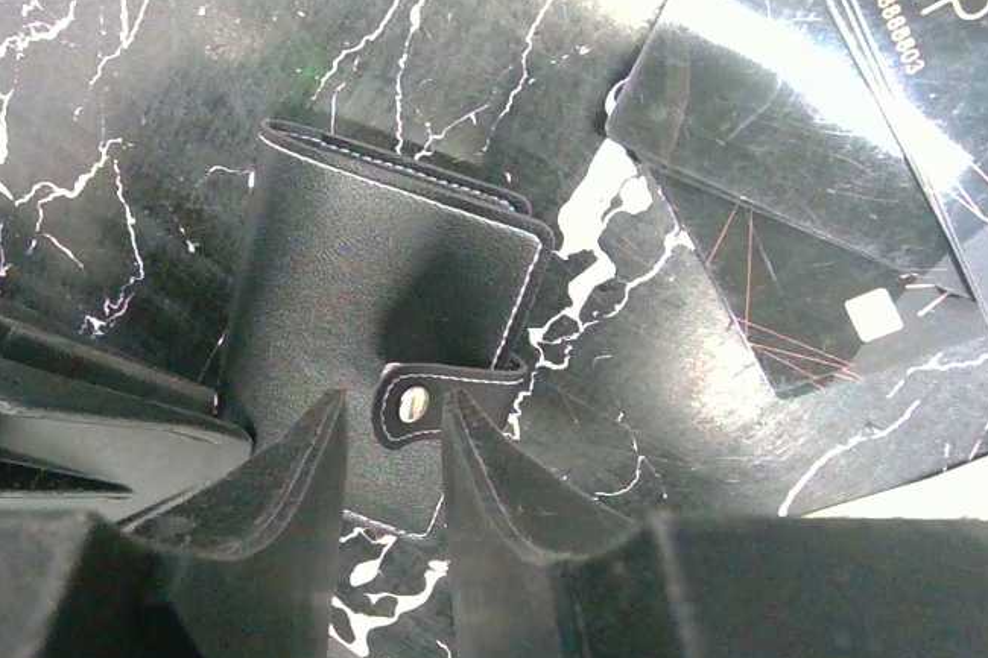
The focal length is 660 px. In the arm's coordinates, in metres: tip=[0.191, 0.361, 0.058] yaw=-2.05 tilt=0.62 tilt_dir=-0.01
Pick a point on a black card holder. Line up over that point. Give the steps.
Black card holder: pixel (397, 253)
Where the gripper would land: (411, 375)
Gap right in the picture: about -0.006 m
Gap up in the picture: about 0.029 m
Picture right, in the arm's axes = (cos(yaw), sin(yaw)) = (cos(-2.05), sin(-2.05)) = (-0.461, -0.887)
Picture up, in the arm's axes = (-sin(yaw), cos(yaw)) = (0.887, -0.461)
Move = gap right * picture right + gap up * picture up = -0.006 * (-0.461, -0.887) + 0.029 * (0.887, -0.461) = (0.028, -0.008) m
Goal = tip + move = (0.191, 0.361) + (0.028, -0.008) = (0.219, 0.353) m
Length of the move = sqrt(0.028^2 + (-0.008)^2) = 0.029 m
Lined up before the move (within 0.02 m)? 0.029 >= 0.02, so no
